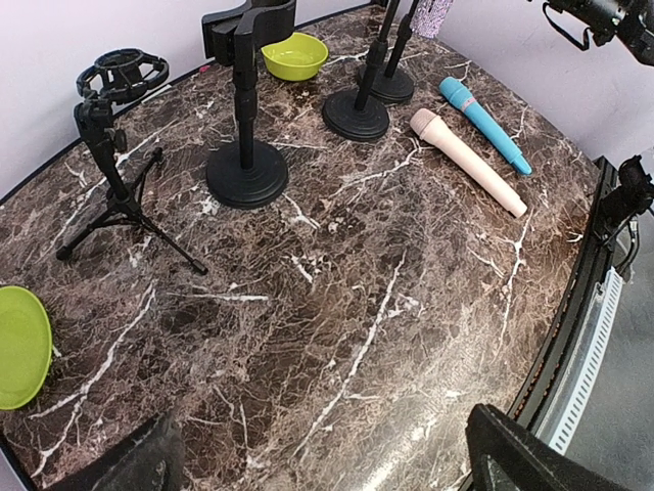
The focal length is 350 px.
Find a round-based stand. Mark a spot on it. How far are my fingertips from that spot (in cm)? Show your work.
Where the fingertips would meet: pixel (327, 433), depth ≈ 9.2 cm
Round-based stand: pixel (239, 188), depth ≈ 42.8 cm
Forward = object depth - fingertip depth = 42.8 - 9.2 = 33.6 cm
Right of the fingertips ≈ -10.1 cm
Down from the fingertips ≈ -12.7 cm
Total distance = √(forward² + right² + down²) = √(33.6² + (-10.1)² + (-12.7)²) = 37.3 cm
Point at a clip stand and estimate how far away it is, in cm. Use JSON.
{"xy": [353, 115], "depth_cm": 51.9}
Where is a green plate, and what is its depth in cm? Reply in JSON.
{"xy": [26, 335], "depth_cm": 30.7}
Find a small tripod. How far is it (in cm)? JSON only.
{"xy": [126, 86], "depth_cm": 26.5}
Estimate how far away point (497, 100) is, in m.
0.65
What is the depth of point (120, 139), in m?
0.27
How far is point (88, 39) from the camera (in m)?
0.36
